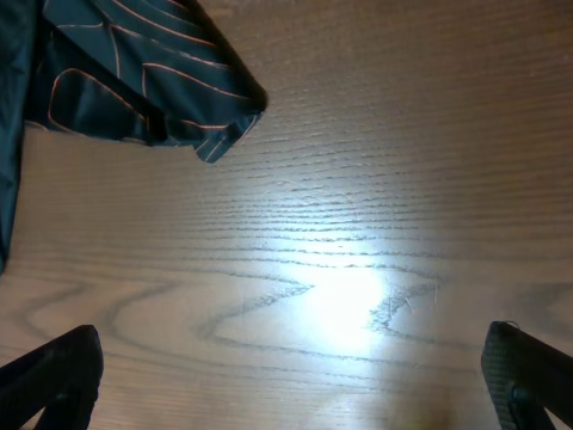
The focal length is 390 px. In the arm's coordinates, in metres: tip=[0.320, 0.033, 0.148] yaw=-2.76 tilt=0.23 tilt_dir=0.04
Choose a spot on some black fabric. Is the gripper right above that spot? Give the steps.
Black fabric: at (110, 69)
Where the gripper would land: (345, 181)
Error right in the image ≈ -0.154 m
Error up in the image ≈ 0.066 m
Image right, in the arm's axes = (cos(yaw), sin(yaw)) = (cos(-2.76), sin(-2.76)) = (-0.928, -0.372)
Image up, in the arm's axes = (-sin(yaw), cos(yaw)) = (0.372, -0.928)
Move = error right × image right + error up × image up = -0.154 × (-0.928, -0.372) + 0.066 × (0.372, -0.928) = (0.167, -0.004) m
Target = tip + move = (0.320, 0.033) + (0.167, -0.004) = (0.487, 0.029) m
Distance to move = √(0.167² + (-0.004)²) = 0.167 m
Lined up (within 0.02 m)? 0.167 ≥ 0.02, so no
